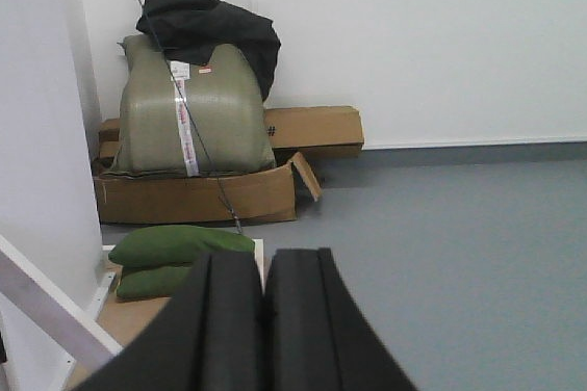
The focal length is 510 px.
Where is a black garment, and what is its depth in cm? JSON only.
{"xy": [189, 22], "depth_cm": 209.4}
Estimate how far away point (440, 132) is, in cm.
260.2
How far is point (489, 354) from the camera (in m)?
1.389
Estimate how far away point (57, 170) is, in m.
1.383
